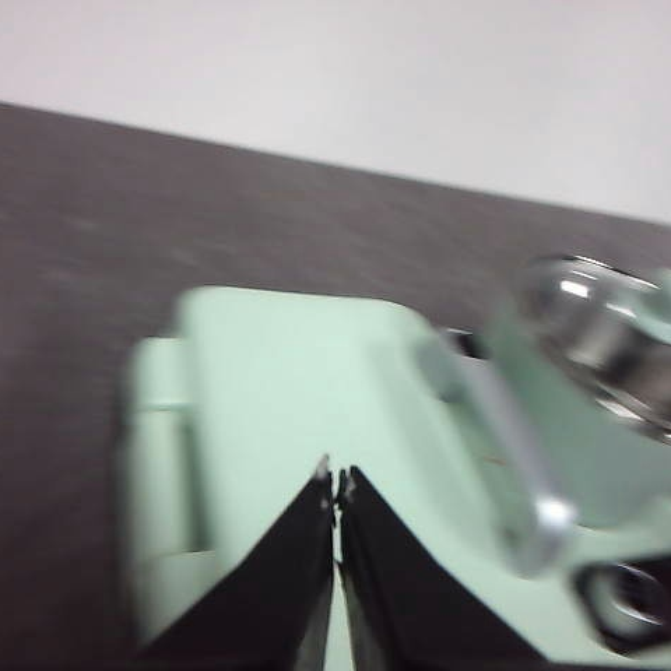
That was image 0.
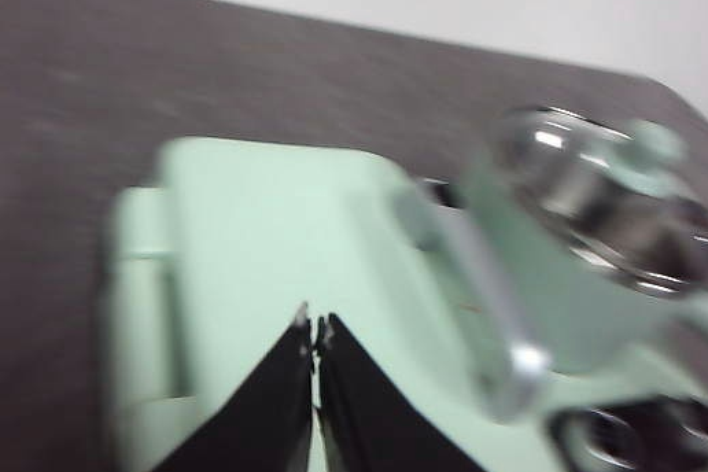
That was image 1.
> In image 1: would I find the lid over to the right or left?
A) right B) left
A)
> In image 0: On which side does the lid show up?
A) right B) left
A)
